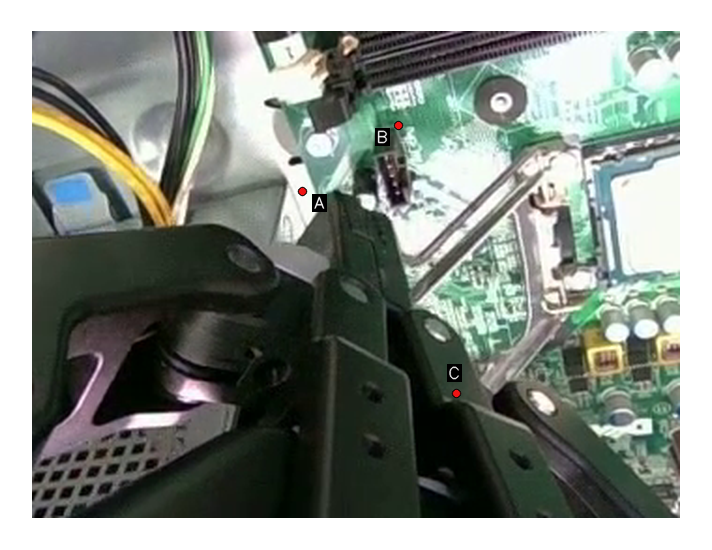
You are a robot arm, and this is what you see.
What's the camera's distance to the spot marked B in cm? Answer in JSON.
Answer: {"result_cm": 17.8}
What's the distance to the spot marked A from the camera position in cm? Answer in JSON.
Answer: {"result_cm": 20.2}
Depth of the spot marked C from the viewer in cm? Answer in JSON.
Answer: {"result_cm": 11.3}
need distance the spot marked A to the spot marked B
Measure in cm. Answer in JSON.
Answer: {"result_cm": 3.6}
